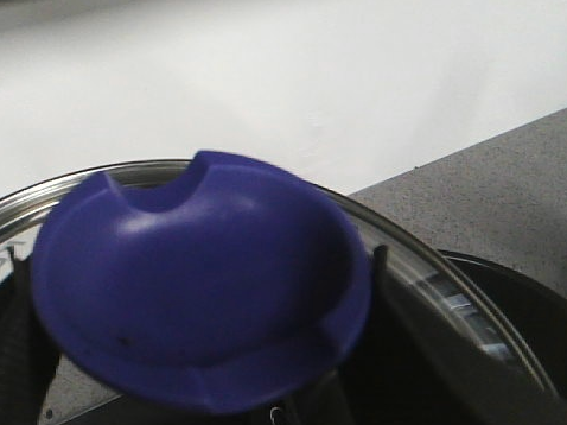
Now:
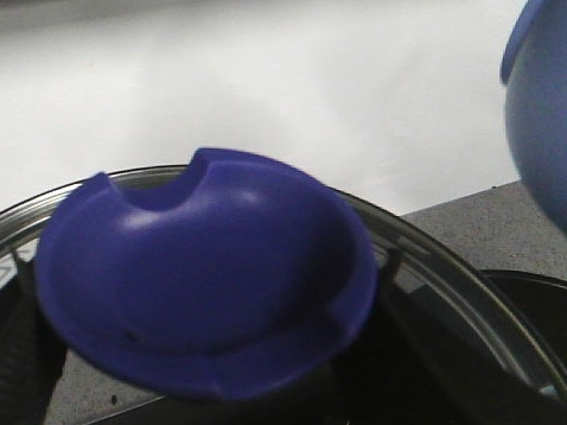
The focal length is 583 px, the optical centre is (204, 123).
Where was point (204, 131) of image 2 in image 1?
[123, 137]
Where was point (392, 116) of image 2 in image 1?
[310, 108]
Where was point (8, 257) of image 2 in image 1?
on the gripper
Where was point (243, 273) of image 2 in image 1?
moved
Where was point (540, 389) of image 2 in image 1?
on the gripper
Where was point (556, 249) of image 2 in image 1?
[474, 222]
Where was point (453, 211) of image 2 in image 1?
[378, 194]
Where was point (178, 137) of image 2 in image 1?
[96, 145]
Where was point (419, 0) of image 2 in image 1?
out of view
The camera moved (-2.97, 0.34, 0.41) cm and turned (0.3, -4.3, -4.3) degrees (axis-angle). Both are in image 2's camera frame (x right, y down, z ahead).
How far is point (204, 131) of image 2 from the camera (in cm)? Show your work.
Same point in image 1: (123, 137)
Lens distortion: small
With the camera's turn undone = (123, 137) rotated by (-0.3, 4.3, 4.3) degrees = (166, 136)
Parallax in x = 166 − 204 = -38 px
Pixels from centre = 166 − 204 = -38 px
Depth = (focal length × move right − pixels from centre × move ahead) ÷ parallax = (583 × (-2.97) − (-38) × 0.41) ÷ (-38) = (-1731.51 − (-15.58)) ÷ (-38) = -1715.93 ÷ (-38) = 45.2 cm
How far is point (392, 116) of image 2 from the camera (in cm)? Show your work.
Same point in image 1: (310, 108)
Lens distortion: small
With the camera's turn undone = (310, 108) rotated by (-0.3, 4.3, 4.3) degrees = (357, 121)
Parallax in x = 357 − 392 = -35 px
Pixels from centre = 357 − 204 = 153 px
Depth = (focal length × move right − pixels from centre × move ahead) ÷ parallax = (583 × (-2.97) − 153 × 0.41) ÷ (-35) = (-1731.51 − 62.73) ÷ (-35) = -1794.24 ÷ (-35) = 51.3 cm
